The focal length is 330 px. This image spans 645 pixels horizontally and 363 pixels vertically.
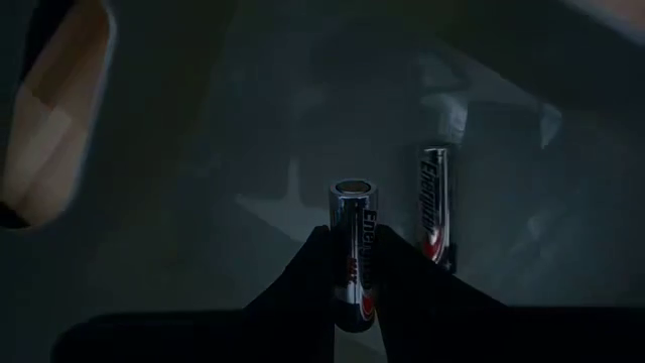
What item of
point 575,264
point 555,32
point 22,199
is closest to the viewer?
point 555,32

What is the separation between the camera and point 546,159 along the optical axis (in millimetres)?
119

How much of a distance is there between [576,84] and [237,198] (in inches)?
5.25

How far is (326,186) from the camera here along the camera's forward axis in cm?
13.2

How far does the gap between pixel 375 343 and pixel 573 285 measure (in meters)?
0.09

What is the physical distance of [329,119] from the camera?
0.410ft

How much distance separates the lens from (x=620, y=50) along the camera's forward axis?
0.347ft

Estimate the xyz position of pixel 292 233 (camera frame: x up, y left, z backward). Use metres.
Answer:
(-0.021, 0.014, -0.141)

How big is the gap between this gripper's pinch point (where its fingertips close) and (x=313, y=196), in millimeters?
32

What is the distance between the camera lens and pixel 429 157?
119mm

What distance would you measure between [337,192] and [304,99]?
46 millimetres

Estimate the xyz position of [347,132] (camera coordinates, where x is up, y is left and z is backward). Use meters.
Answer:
(0.020, -0.009, -0.126)

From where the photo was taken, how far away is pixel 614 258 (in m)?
0.13

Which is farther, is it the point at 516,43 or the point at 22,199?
the point at 22,199

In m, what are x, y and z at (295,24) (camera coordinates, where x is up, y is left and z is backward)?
(0.057, 0.010, -0.117)

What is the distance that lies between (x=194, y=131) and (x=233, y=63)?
0.106ft

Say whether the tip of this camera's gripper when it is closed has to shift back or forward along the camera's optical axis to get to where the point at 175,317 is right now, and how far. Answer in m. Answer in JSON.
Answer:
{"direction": "back", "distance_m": 0.075}

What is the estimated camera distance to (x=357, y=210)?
93 millimetres

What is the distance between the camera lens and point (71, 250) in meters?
0.15

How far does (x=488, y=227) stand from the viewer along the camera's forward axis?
0.13m

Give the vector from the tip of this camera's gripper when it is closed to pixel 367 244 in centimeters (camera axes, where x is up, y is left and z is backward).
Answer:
(0.2, -0.2, 1.5)

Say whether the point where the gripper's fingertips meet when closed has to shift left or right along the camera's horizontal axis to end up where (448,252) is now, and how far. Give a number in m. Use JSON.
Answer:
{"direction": "right", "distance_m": 0.038}

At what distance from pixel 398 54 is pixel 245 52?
5.6 centimetres

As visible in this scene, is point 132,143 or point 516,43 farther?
point 132,143

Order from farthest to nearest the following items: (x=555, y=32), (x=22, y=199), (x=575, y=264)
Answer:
(x=22, y=199), (x=575, y=264), (x=555, y=32)

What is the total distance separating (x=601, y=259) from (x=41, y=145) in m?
0.24
